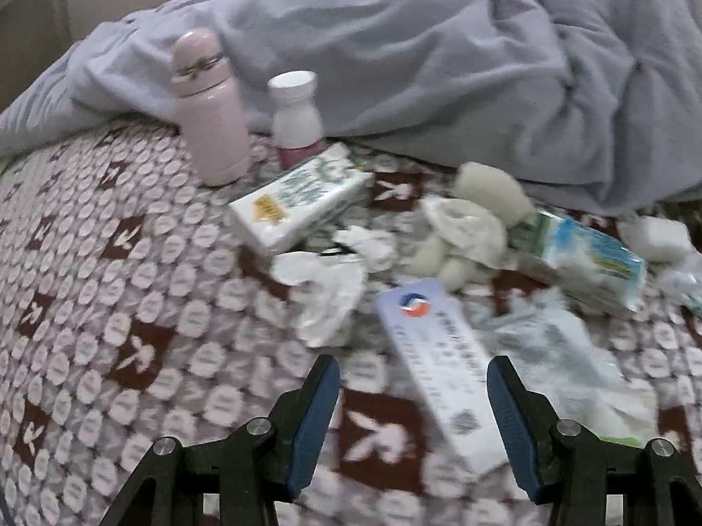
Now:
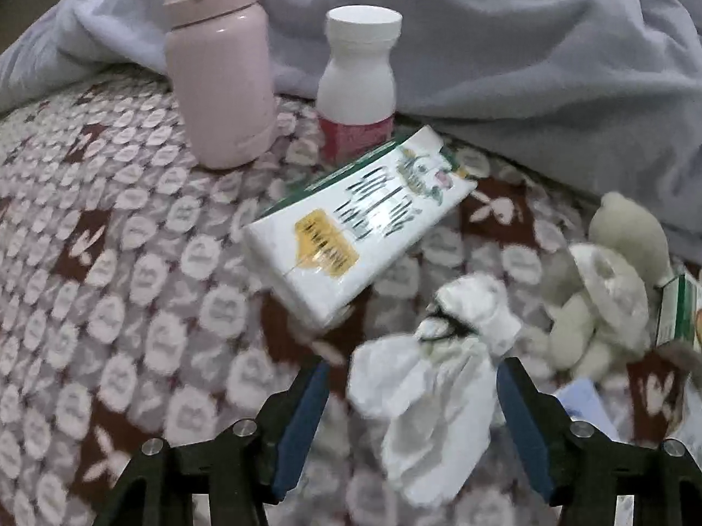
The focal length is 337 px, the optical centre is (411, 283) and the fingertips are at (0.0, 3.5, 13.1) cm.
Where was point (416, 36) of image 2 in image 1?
[333, 84]
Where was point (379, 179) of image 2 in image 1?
[303, 175]
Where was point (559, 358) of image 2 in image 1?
[423, 272]
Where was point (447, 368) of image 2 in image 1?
[334, 268]
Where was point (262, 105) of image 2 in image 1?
[241, 143]
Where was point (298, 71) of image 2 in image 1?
[264, 115]
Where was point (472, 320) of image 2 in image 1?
[351, 245]
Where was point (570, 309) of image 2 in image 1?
[429, 240]
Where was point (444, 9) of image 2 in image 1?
[347, 63]
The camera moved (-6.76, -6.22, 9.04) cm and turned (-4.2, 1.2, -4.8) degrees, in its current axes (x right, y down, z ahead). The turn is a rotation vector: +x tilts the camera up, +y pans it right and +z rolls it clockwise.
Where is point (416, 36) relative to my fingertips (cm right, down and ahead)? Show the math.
In image 1: (333, 84)
Lens distortion: too large to triangulate
Depth by eye ≈ 17.8 cm
Right of the camera ≈ 0.3 cm
Down from the camera ≈ -16.3 cm
From the fingertips = (right, down, depth) − fingertips = (0.3, -16.3, 17.8) − (0.0, 3.5, 13.1) = (0.3, -19.8, 4.7) cm
Would the fingertips close on that exact spot? no
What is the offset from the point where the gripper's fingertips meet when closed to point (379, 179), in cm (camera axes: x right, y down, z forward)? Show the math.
In image 1: (303, 175)
Lens distortion: too large to triangulate
Depth by eye ≈ 14.7 cm
Right of the camera ≈ -1.5 cm
Down from the camera ≈ -4.7 cm
From the fingertips = (right, down, depth) − fingertips = (-1.5, -4.7, 14.7) − (0.0, 3.5, 13.1) = (-1.5, -8.2, 1.6) cm
Would the fingertips close on that exact spot? no
